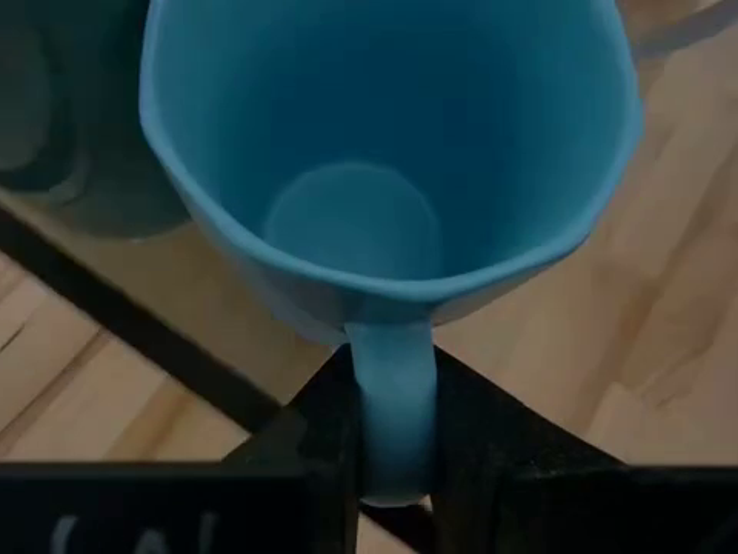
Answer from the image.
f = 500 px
Operator: Find the distance between the point at (x=176, y=408) and the camera.
Robot: 28.6 centimeters.
Operator: For this photo, is the point at (x=342, y=180) or the point at (x=597, y=62) closer to the camera?
Robot: The point at (x=597, y=62).
Operator: Estimate the extra distance from the camera to the point at (x=96, y=391) compared with the point at (x=360, y=348).
Robot: 19.4 centimeters.
